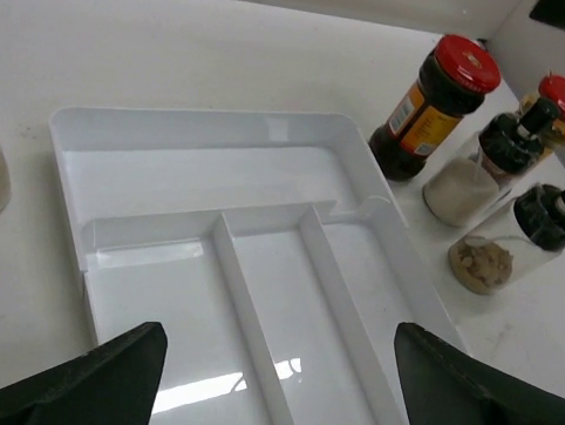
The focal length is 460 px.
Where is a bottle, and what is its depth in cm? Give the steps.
Location: (539, 223)
Edge pixels: (510, 202), (548, 260)
Apparent size = sqrt((548 - 510)^2 + (260 - 202)^2) = 69 px
Real size ≈ 6.1 cm
Distance from the camera = focal length * real size / apparent size = 460 * 6.1 / 69 = 40.7 cm
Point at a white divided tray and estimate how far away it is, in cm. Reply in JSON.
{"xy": [247, 231], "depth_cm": 37.5}
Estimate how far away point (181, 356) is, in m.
0.313
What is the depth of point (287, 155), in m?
0.444
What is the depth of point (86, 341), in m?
0.297
